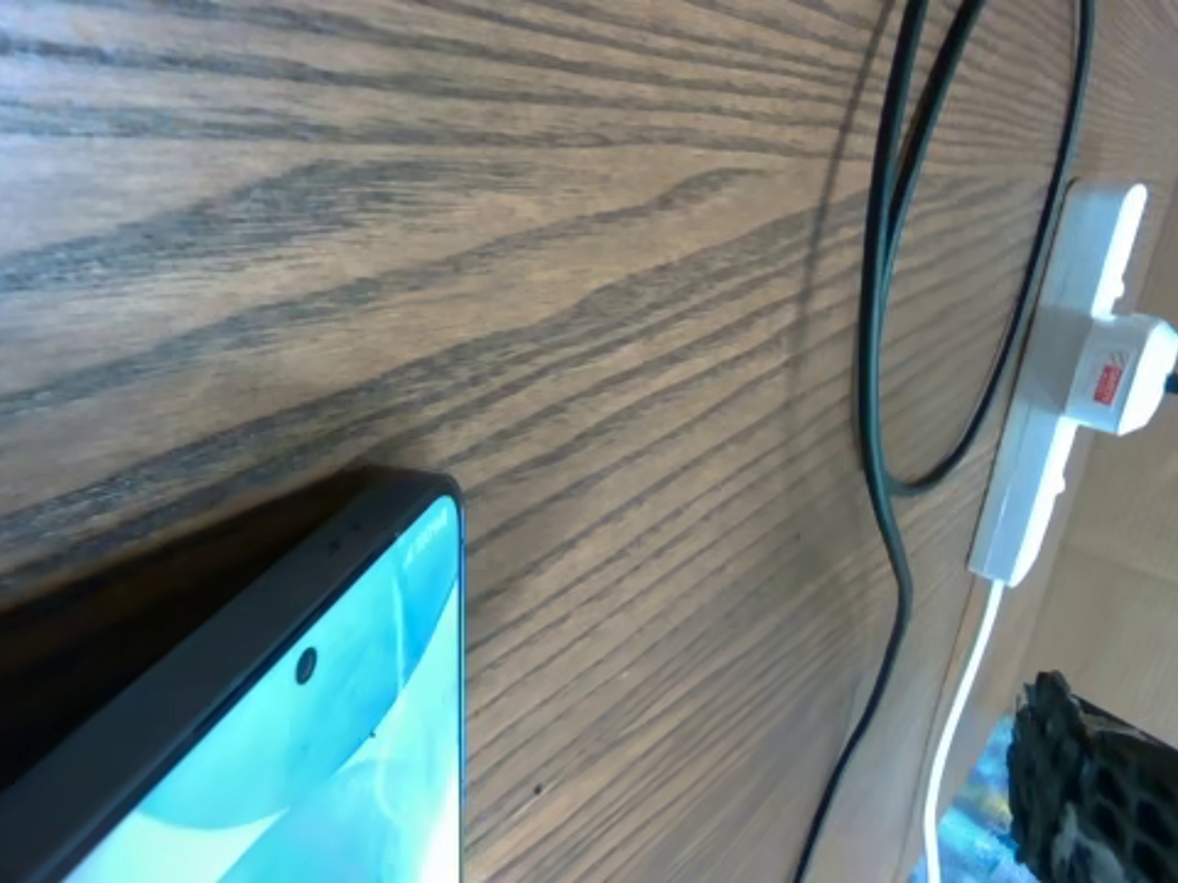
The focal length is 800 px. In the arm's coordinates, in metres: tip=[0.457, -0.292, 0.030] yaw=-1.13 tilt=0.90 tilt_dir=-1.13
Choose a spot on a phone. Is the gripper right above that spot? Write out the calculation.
Phone: at (263, 768)
Spot straight below the gripper: (473, 623)
Gap right in the picture: about -0.034 m
Gap up in the picture: about 0.006 m, after correcting for the viewing angle (in raw pixels, the point is below the landing spot)
Picture right, in the arm's axes = (cos(yaw), sin(yaw)) = (cos(-1.13), sin(-1.13)) = (0.427, -0.904)
Picture up, in the arm's axes = (-sin(yaw), cos(yaw)) = (0.904, 0.427)
Move = gap right * picture right + gap up * picture up = -0.034 * (0.427, -0.904) + 0.006 * (0.904, 0.427) = (-0.009, 0.033) m
New position = tip + move = (0.457, -0.292) + (-0.009, 0.033) = (0.448, -0.259) m
Distance to move = sqrt((-0.009)^2 + 0.033^2) = 0.034 m
Lined up (within 0.02 m)? 0.034 >= 0.02, so no
